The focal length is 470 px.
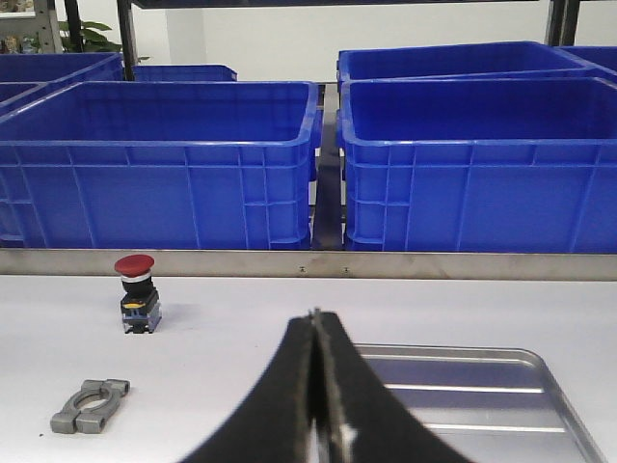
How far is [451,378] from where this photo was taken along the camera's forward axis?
16.48 inches

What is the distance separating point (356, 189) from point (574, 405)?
305 millimetres

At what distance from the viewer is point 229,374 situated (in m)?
0.433

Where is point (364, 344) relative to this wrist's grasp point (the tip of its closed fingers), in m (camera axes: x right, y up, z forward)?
(0.053, -0.086, 0.336)

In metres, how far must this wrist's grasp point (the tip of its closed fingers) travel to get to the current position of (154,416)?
0.322

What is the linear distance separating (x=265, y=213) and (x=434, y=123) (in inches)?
15.49

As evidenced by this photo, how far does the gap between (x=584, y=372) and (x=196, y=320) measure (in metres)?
0.380

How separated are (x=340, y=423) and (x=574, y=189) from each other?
0.567 m

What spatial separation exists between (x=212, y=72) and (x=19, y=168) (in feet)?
5.428

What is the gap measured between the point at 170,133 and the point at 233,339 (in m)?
0.496

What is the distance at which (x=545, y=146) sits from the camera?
0.522 m

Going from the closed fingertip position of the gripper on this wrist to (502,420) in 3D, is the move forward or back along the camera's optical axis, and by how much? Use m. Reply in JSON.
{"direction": "forward", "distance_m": 0.255}

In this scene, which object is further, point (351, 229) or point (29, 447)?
point (351, 229)

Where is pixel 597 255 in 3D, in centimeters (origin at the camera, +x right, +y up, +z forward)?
(35.0, -4.2, 57.6)

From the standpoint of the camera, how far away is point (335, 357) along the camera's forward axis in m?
0.091

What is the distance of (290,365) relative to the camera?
0.089 m

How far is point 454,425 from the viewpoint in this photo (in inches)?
14.49

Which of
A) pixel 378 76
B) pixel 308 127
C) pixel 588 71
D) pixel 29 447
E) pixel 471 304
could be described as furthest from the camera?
pixel 378 76

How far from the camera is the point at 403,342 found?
1.554 feet

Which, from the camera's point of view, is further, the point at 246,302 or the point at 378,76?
the point at 378,76

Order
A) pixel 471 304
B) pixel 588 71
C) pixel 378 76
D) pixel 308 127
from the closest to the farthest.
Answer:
pixel 471 304 → pixel 308 127 → pixel 588 71 → pixel 378 76

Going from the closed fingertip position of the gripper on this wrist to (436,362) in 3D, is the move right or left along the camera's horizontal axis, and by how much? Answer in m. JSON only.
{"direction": "right", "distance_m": 0.118}

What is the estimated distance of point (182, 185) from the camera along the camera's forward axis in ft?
1.889

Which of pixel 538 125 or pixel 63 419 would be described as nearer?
pixel 63 419

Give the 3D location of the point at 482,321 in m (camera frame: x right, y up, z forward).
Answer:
(0.187, -0.107, 0.506)

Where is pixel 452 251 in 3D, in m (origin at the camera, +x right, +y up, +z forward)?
(0.184, -0.038, 0.596)

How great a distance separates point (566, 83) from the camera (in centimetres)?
77.4
